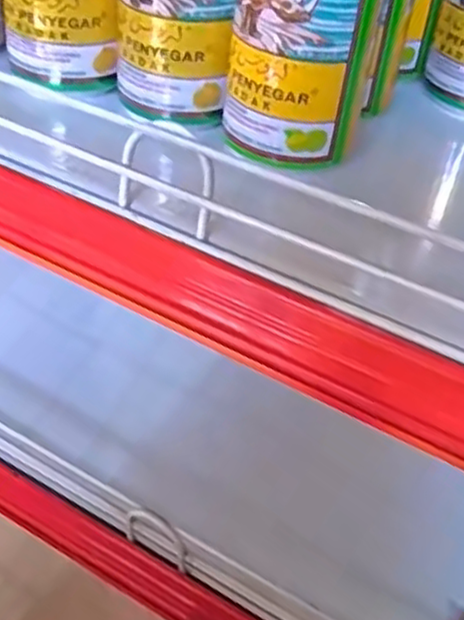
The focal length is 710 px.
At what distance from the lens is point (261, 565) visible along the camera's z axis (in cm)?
44.1

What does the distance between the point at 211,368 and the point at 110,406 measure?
84 mm

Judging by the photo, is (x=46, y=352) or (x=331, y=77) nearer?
(x=331, y=77)

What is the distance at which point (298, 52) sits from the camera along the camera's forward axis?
0.954 feet

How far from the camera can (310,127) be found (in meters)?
0.31

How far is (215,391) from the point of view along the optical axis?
0.56 meters

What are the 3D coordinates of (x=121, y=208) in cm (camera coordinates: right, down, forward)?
(-4.7, -4.3, 30.1)

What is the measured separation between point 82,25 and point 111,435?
0.30 m

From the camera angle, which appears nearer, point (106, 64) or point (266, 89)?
point (266, 89)

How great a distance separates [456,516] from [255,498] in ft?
0.43

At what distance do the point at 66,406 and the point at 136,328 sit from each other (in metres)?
0.09

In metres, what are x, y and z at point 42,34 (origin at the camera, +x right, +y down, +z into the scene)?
(-0.094, -0.137, 0.345)

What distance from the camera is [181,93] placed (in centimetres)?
33.8

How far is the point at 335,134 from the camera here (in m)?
0.32

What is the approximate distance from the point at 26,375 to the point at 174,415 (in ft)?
0.41

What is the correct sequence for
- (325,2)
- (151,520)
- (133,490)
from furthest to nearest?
1. (133,490)
2. (151,520)
3. (325,2)

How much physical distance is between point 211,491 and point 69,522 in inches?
4.11

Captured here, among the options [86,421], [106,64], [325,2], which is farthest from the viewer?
[86,421]

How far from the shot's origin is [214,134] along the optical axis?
359 millimetres

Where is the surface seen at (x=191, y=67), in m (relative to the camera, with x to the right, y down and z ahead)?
(-0.019, -0.116, 0.331)

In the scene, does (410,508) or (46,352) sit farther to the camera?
(46,352)

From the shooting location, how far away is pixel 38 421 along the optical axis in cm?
54.2

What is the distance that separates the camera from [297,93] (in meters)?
0.30
